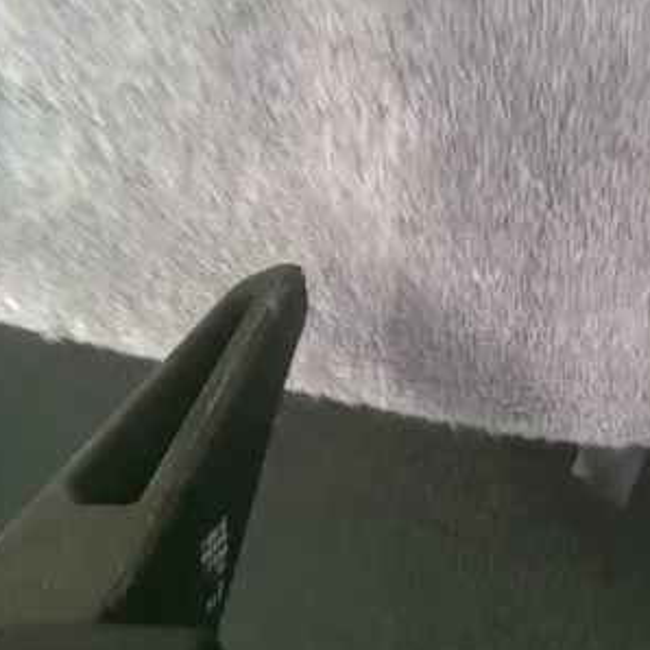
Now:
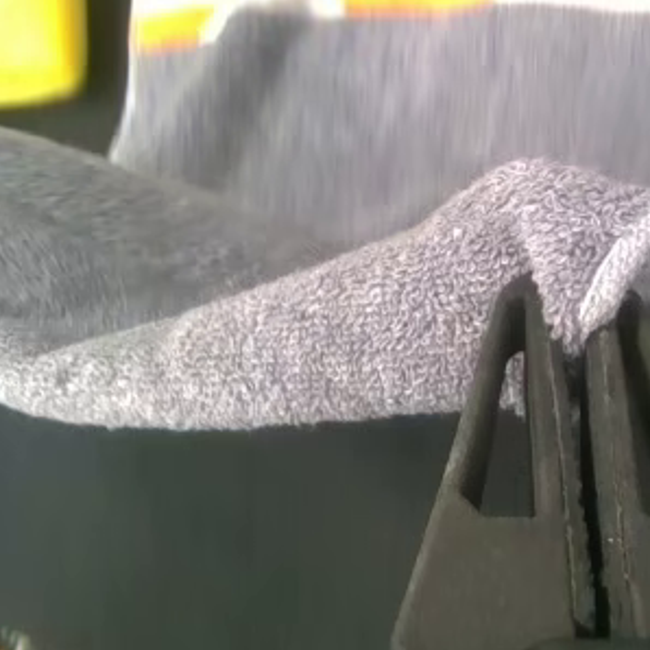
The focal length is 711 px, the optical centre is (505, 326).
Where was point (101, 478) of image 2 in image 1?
out of view
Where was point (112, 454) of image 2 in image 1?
out of view
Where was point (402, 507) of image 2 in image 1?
[86, 410]
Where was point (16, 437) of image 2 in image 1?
out of view
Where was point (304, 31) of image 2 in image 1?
out of view
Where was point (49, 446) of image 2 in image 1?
out of view
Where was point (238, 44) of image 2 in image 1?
out of view
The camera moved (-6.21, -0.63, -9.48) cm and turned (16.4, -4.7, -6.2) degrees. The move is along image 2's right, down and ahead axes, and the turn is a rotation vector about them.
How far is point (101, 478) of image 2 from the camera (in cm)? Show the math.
In image 1: out of view, so can't triangulate
Depth ≈ 34.2 cm
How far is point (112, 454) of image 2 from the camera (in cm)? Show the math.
In image 1: out of view, so can't triangulate
Depth ≈ 34.0 cm
